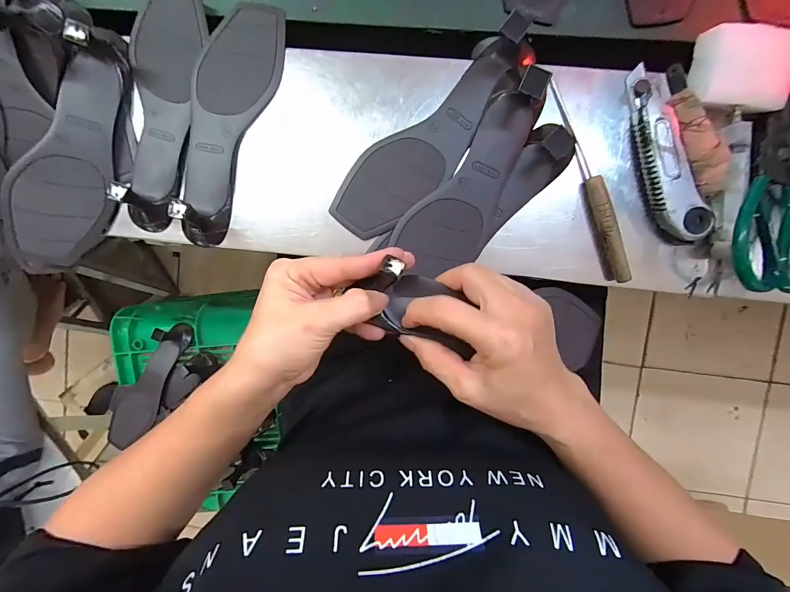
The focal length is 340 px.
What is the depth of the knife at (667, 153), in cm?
31.6
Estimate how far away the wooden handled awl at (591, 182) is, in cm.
31.8
